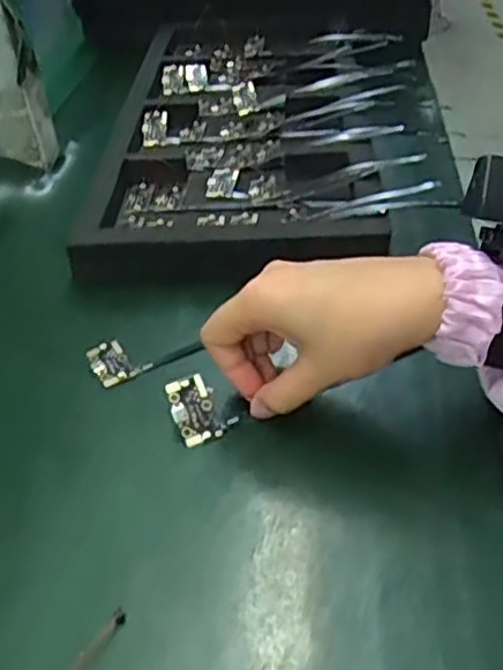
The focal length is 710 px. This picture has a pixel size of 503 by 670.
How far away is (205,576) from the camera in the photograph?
32.3cm

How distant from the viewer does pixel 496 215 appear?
30.9cm

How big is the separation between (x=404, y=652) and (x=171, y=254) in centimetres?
28.4

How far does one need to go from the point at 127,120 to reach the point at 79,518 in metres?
0.39

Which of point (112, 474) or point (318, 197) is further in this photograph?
point (318, 197)

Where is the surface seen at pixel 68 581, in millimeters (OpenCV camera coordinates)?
(-83, 112, 327)

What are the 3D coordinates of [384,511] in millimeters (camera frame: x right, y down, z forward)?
(65, 85, 348)

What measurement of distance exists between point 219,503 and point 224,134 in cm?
39.4

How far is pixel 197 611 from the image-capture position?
312mm

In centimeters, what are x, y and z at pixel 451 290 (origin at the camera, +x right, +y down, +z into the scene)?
(8.9, -2.0, 31.6)

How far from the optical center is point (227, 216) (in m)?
0.53

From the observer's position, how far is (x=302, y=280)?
0.34 meters

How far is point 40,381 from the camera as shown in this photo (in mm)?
428

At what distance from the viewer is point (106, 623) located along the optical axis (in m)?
0.31

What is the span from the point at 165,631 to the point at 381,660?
9.0cm

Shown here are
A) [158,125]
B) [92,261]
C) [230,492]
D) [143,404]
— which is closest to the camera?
[230,492]

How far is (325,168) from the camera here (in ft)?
1.84

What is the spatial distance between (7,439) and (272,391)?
14.8 centimetres

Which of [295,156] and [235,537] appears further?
[295,156]

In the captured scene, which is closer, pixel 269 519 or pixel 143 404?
pixel 269 519

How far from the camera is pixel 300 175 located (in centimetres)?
56.4

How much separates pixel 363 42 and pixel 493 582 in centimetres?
61.0

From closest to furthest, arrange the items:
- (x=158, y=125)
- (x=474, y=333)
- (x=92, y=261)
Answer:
(x=474, y=333), (x=92, y=261), (x=158, y=125)
